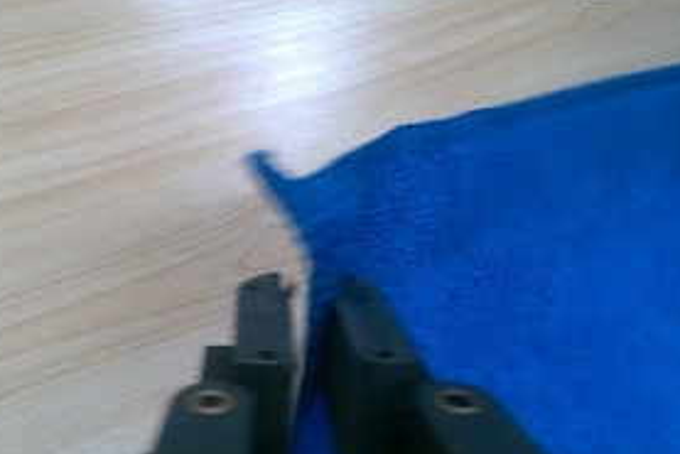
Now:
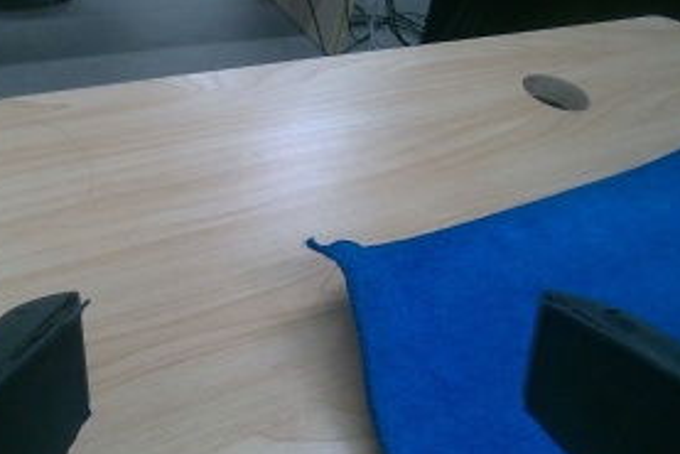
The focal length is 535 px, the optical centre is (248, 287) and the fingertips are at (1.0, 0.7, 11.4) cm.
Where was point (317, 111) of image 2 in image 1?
[258, 6]
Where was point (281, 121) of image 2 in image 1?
[206, 22]
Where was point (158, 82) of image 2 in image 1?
out of view
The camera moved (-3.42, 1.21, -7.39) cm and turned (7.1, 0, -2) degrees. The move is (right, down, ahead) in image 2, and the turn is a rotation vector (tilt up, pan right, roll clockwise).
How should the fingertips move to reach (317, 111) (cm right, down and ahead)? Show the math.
Same point in image 1: (258, 6)
Lens distortion: small
With the camera's turn undone = (258, 6) rotated by (-7.1, 0, 2) degrees = (266, 86)
Parallax in x = 266 - 317 = -51 px
Pixels from centre = 266 - 248 = 18 px
Depth = (focal length * move right - pixels from centre * move ahead) / parallax = (535 * (-3.42) - 18 * (-7.39)) / (-51) = (-1829.7 - (-133.02)) / (-51) = -1696.68 / (-51) = 33.3 cm
Right of the camera = (x - centre x) * depth / focal length = (317 - 248) * 33.3 / 535 = 4.3 cm
Down from the camera = (y - centre y) * depth / focal length = (111 - 287) * 33.3 / 535 = -11.0 cm
Offset = (right, down, depth) - fingertips = (4.3, -11.0, 33.3) - (1.0, 0.7, 11.4) = (3.3, -11.7, 21.9) cm
Would closing now pinch that exact spot? no
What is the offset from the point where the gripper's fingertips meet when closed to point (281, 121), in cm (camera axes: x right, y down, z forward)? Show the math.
Same point in image 1: (206, 22)
Lens distortion: small
With the camera's turn undone = (206, 22) rotated by (-7.1, 0, 2) degrees = (216, 99)
Parallax in x = 216 - 281 = -65 px
Pixels from centre = 216 - 248 = -32 px
Depth = (focal length * move right - pixels from centre * move ahead) / parallax = (535 * (-3.42) - (-32) * (-7.39)) / (-65) = (-1829.7 - 236.48) / (-65) = -2066.18 / (-65) = 31.8 cm
Right of the camera = (x - centre x) * depth / focal length = (281 - 248) * 31.8 / 535 = 2.0 cm
Down from the camera = (y - centre y) * depth / focal length = (121 - 287) * 31.8 / 535 = -9.9 cm
Offset = (right, down, depth) - fingertips = (2.0, -9.9, 31.8) - (1.0, 0.7, 11.4) = (1.0, -10.6, 20.4) cm
Would closing now pinch that exact spot? no
